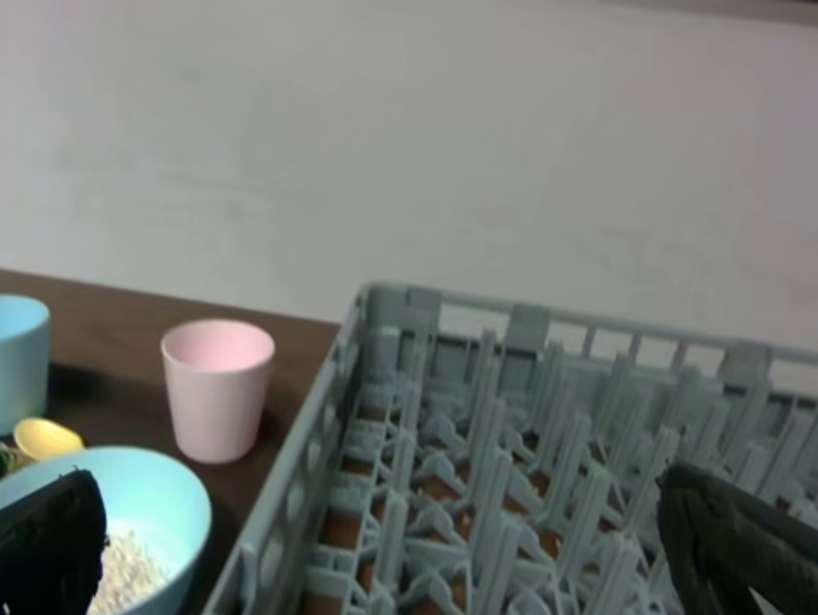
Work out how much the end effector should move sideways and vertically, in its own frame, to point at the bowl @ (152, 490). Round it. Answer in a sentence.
Move the gripper 5in to the left and 6in down.
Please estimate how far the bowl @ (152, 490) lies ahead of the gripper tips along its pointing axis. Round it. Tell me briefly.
7in along the approach axis.
